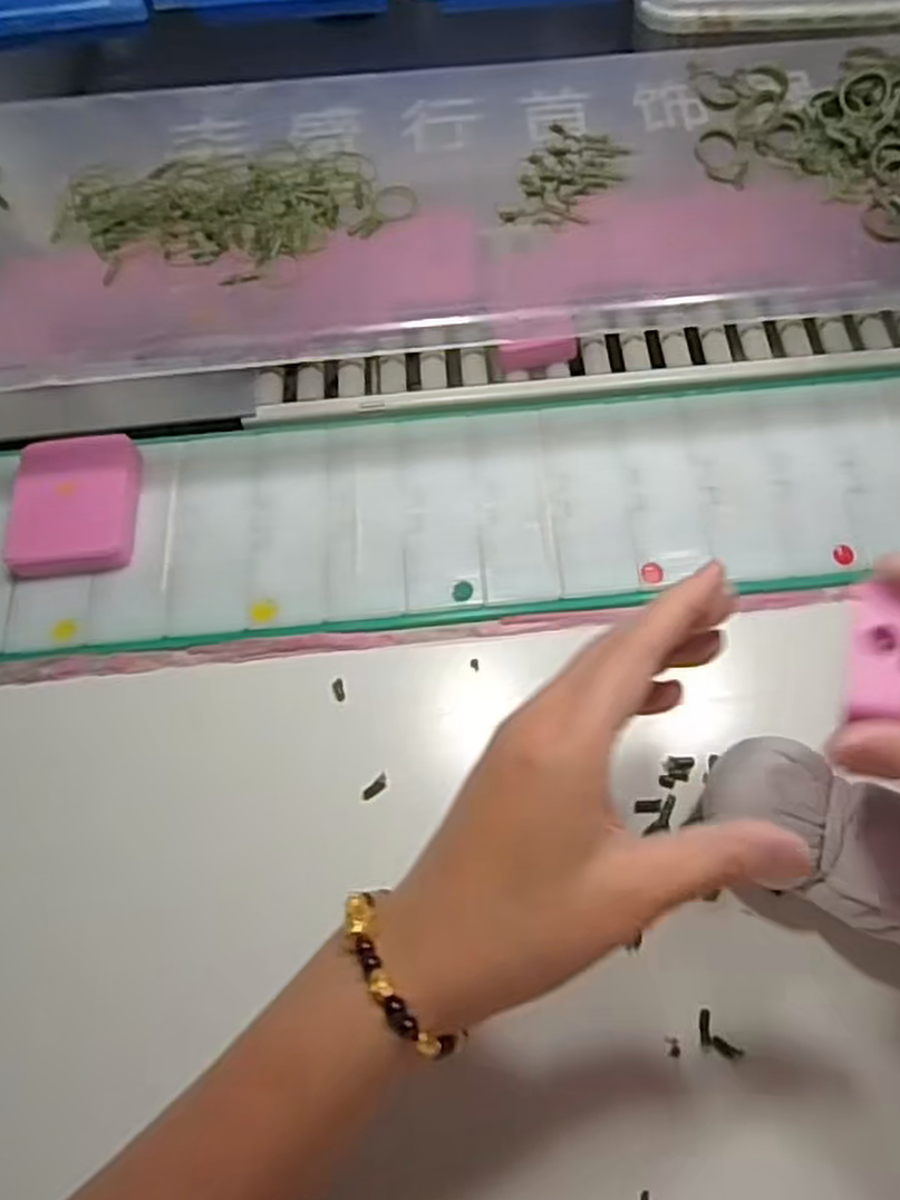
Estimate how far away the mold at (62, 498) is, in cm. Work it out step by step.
Edges: (72, 438), (71, 576)
Real span ≈ 6.9 cm
Span in pixels = √((72 − 71)² + (576 − 438)²) = 138 px
Focal length ≈ 860 px
Distance from the camera = focal length × real span / span in pixels = 860 × 6.9 / 138 = 43.0 cm
